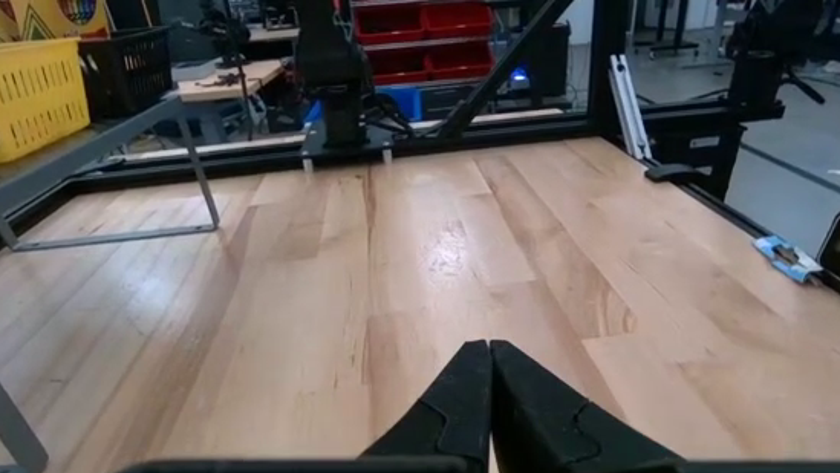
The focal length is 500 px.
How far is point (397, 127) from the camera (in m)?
0.72
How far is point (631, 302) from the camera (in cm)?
35.7
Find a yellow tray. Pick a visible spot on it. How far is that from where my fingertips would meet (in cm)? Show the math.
Where the fingertips would meet: at (490, 366), depth: about 11.0 cm
Yellow tray: at (28, 71), depth: about 29.3 cm
Ahead = object depth - fingertip depth = 29.3 - 11.0 = 18.3 cm
Right of the fingertips: about -25.9 cm
Down from the fingertips: about -14.4 cm
Distance = sqrt(ahead^2 + right^2 + down^2) = sqrt(18.3^2 + (-25.9)^2 + (-14.4)^2) = 34.8 cm
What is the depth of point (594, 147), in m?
0.67
